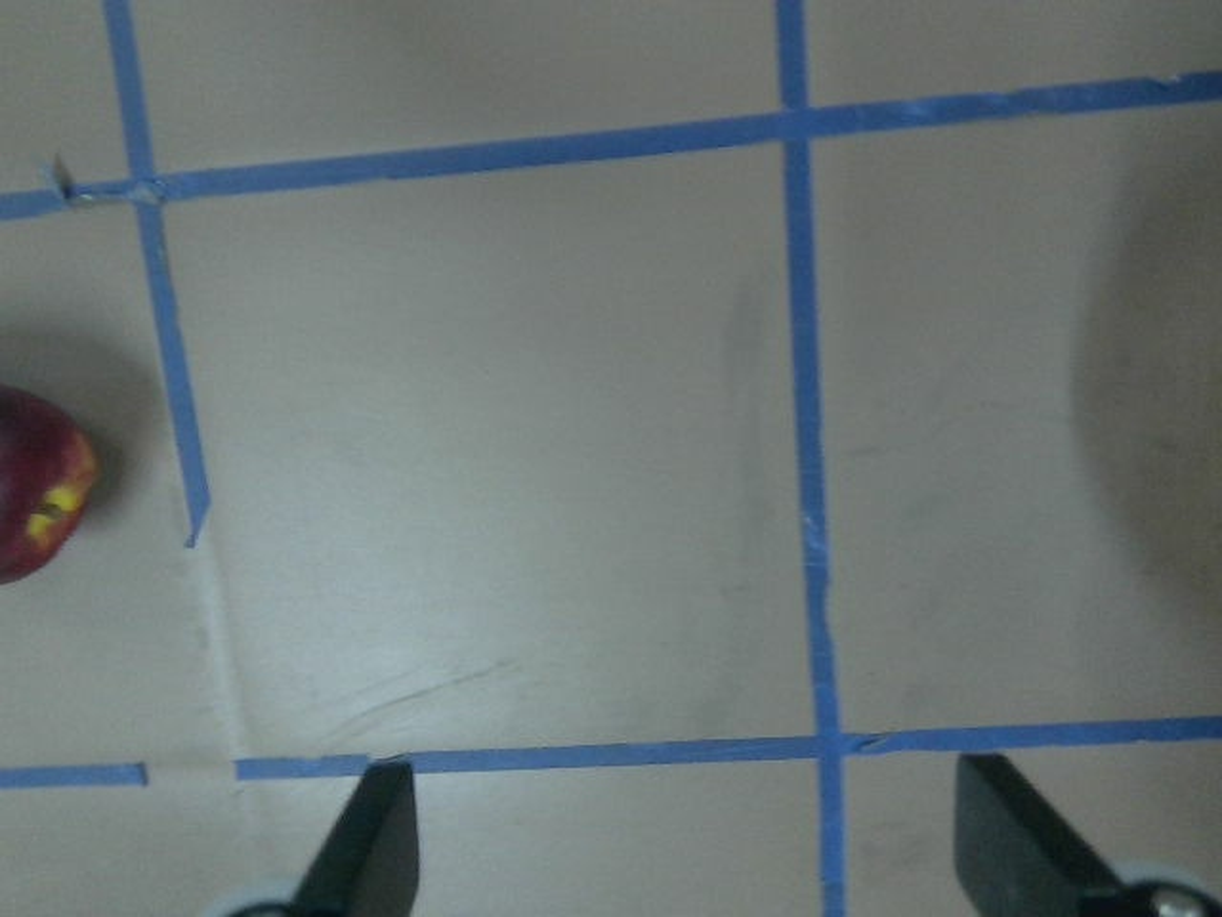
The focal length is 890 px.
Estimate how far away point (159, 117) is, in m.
0.325
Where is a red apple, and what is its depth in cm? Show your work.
Position in the image: (48, 463)
Endpoints: (48, 404), (48, 560)
Size in pixels = 560 − 404 = 156 px
Physical size ≈ 5.8 cm
Distance = focal length × physical size / size in pixels = 890 × 5.8 / 156 = 33.1 cm
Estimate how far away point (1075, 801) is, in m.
0.355
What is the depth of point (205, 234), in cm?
33.3
